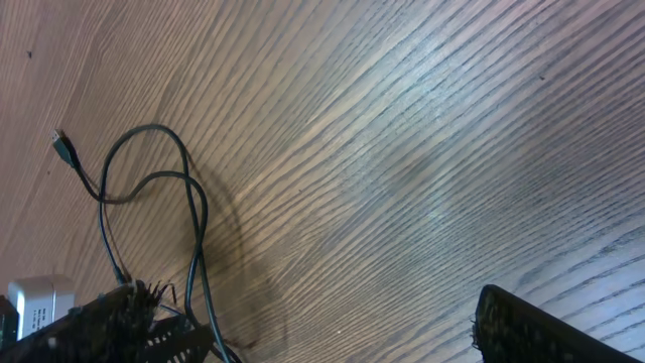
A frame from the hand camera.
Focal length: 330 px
Let me know the depth of the plug @ (66, 149).
1: 9.0 in 2: 14.9 in
2
how far between point (207, 341) and the plug @ (66, 149)
1: 16.3 in 2: 11.5 in
2
Can you tell how far point (463, 183) is from the camera?
1: 8.0 in 2: 12.2 in
1
How far is point (629, 220) from where the picture was taken?
1: 6.7 in 2: 4.3 in 3: 2.8 in
1
